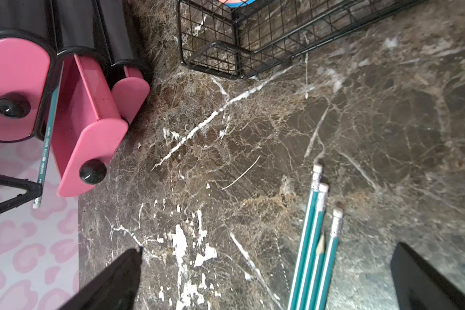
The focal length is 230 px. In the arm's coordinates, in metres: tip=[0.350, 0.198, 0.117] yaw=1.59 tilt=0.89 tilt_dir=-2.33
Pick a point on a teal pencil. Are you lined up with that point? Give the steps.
Teal pencil: pixel (317, 169)
Where the gripper would land if lowered vertically: (353, 216)
Offset right in the image ≈ -0.024 m
Offset up in the image ≈ 0.031 m
Image right, in the arm's axes = (cos(yaw), sin(yaw)) = (cos(1.59), sin(1.59)) = (-0.019, 1.000)
Image up, in the arm's axes = (-sin(yaw), cos(yaw)) = (-1.000, -0.019)
Move = offset right × image right + offset up × image up = -0.024 × (-0.019, 1.000) + 0.031 × (-1.000, -0.019) = (-0.031, -0.025) m
Target = tip + move = (0.350, 0.198) + (-0.031, -0.025) = (0.319, 0.173) m
Distance to move = √((-0.031)² + (-0.025)²) = 0.040 m
Lined up (within 0.02 m)? 0.040 ≥ 0.02, so no
